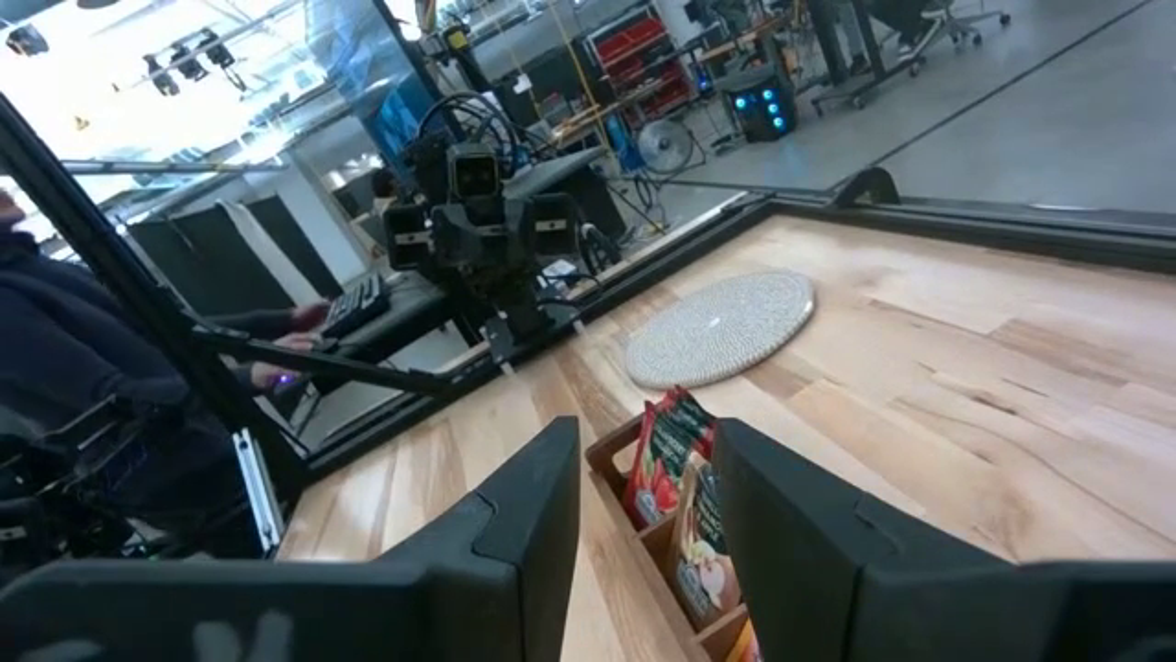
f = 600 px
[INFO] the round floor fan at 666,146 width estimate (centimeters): 44.7
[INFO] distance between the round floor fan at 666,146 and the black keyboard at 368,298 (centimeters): 400.1
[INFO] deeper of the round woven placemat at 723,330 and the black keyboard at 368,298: black keyboard
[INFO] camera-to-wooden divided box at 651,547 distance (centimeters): 31.9
